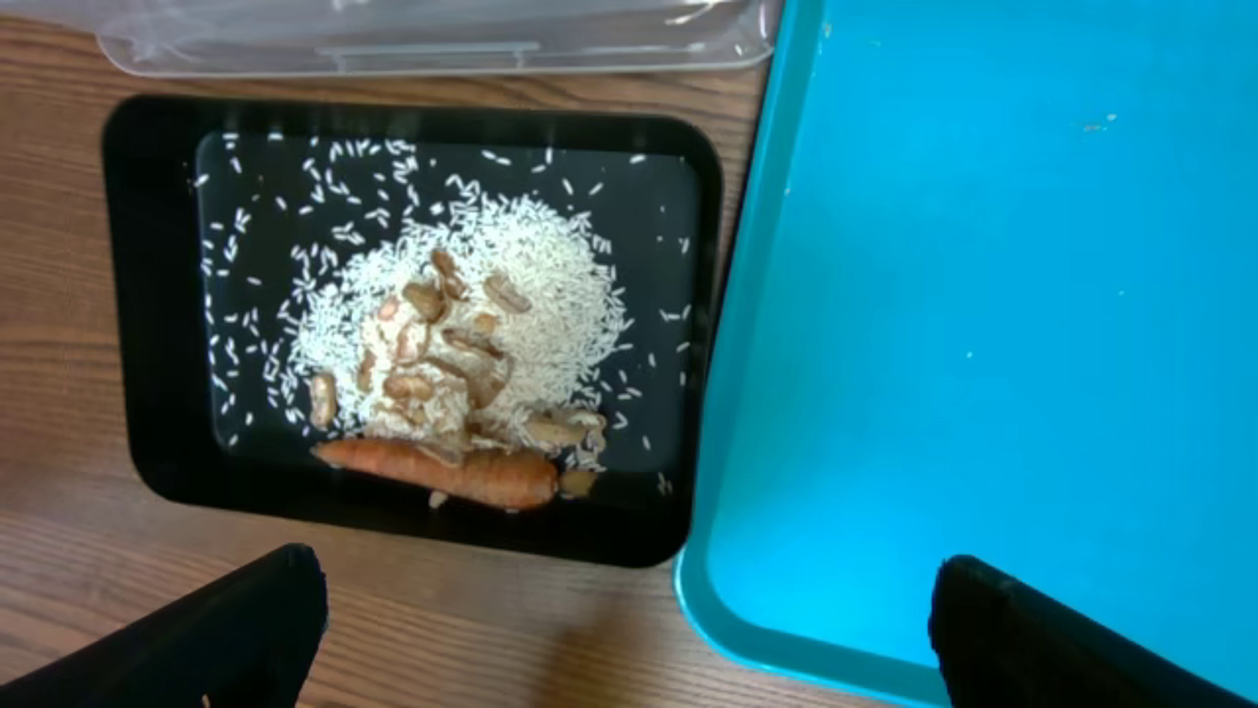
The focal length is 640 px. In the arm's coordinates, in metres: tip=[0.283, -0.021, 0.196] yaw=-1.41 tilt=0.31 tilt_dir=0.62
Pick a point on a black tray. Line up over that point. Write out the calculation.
Black tray: at (622, 528)
Going straight down, the gripper lands at: (691, 352)
Offset right in the picture ~ -0.030 m
Offset up in the picture ~ -0.086 m
Picture right, in the arm's axes = (cos(yaw), sin(yaw)) = (cos(-1.41), sin(-1.41)) = (0.160, -0.987)
Picture up, in the arm's axes = (-sin(yaw), cos(yaw)) = (0.987, 0.160)
Move = offset right * picture right + offset up * picture up = -0.030 * (0.160, -0.987) + (-0.086) * (0.987, 0.160) = (-0.090, 0.016) m
Goal = tip + move = (0.283, -0.021) + (-0.090, 0.016) = (0.193, -0.005) m
Distance to move = sqrt((-0.090)**2 + 0.016**2) = 0.091 m
Lined up already (within 0.02 m)? 0.091 >= 0.02, so no
